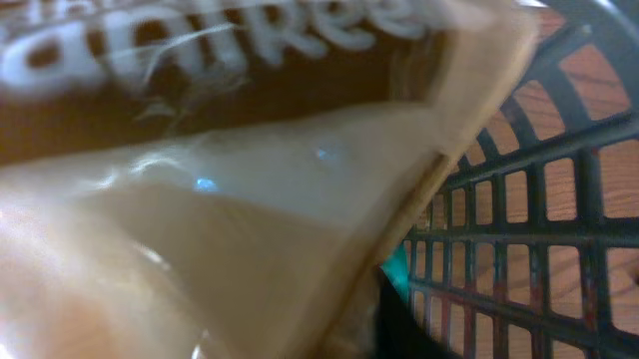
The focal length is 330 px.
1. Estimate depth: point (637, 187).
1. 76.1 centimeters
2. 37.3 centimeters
2
